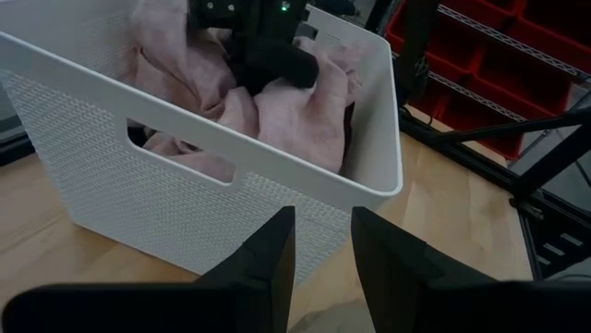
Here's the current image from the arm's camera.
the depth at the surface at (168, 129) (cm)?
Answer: 18.8 centimeters.
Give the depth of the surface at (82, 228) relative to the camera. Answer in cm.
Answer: 31.9 centimeters.
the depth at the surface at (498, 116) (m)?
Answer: 1.778 meters.
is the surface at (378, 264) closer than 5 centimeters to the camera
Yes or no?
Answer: No.
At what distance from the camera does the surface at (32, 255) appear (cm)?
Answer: 28.6 centimeters.
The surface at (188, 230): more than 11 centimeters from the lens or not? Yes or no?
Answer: Yes.
